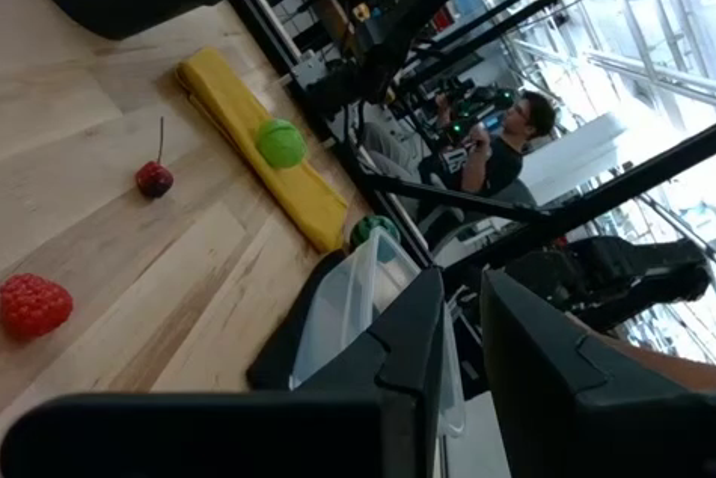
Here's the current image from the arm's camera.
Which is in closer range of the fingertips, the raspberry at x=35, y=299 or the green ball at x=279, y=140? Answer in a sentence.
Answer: It would be the raspberry.
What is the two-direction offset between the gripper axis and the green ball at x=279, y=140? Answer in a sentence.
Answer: You'd move 16.0 cm left and 4.7 cm down.
